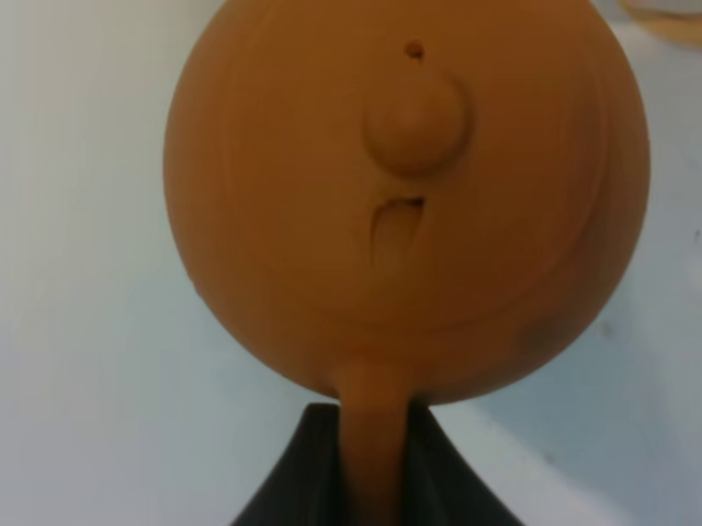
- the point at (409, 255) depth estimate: 10.0 cm
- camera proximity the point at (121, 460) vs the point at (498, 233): The point at (498, 233)
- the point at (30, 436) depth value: 28.9 cm
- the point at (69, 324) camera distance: 28.5 cm
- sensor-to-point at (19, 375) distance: 28.7 cm
